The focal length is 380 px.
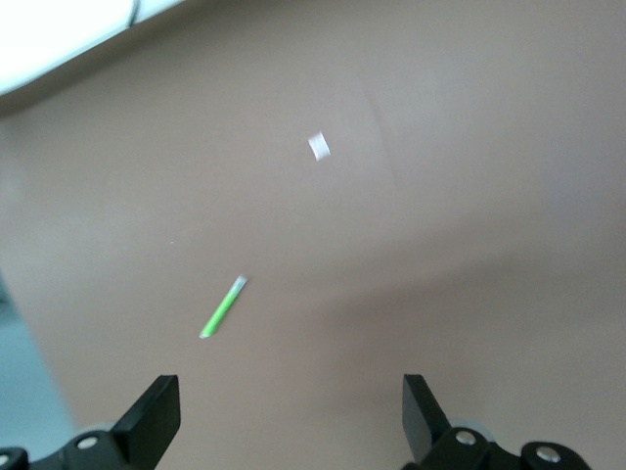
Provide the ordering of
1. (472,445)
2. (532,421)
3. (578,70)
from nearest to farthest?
(472,445) → (578,70) → (532,421)

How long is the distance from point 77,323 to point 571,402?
86.5cm

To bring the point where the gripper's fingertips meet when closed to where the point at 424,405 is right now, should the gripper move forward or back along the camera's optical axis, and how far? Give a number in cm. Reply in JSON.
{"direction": "back", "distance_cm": 4.1}

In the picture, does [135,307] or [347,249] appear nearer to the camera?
[347,249]

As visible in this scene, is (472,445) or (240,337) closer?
(472,445)

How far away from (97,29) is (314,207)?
1.458 ft

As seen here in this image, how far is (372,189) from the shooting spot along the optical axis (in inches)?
22.38

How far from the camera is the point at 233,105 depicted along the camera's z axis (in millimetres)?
588

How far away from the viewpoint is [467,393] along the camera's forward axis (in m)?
0.59

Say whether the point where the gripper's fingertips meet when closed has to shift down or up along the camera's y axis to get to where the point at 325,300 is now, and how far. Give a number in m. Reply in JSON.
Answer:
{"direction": "down", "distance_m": 0.036}

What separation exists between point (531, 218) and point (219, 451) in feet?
2.22

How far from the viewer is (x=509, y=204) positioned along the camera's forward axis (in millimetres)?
534

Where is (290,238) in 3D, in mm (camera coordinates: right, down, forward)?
(-40, -1, 608)

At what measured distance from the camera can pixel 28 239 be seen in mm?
714

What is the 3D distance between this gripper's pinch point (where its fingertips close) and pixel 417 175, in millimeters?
447

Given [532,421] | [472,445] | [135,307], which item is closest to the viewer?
[472,445]

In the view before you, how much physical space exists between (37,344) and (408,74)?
0.85m

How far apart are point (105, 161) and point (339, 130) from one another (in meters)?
0.41

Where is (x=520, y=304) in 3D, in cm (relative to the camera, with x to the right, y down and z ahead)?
(30.2, 9.5, 55.5)

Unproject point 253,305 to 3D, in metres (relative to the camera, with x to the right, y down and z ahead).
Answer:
(-0.106, 0.113, 0.644)

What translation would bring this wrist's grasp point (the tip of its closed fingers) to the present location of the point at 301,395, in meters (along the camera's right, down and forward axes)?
(-0.015, 0.208, 0.492)

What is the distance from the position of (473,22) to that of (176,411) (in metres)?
0.57

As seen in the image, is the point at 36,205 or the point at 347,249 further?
the point at 36,205

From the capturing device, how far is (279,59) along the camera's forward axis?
0.56 m

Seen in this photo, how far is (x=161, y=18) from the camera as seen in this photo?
0.58 meters

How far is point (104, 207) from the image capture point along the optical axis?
0.67 m

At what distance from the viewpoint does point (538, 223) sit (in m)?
0.53
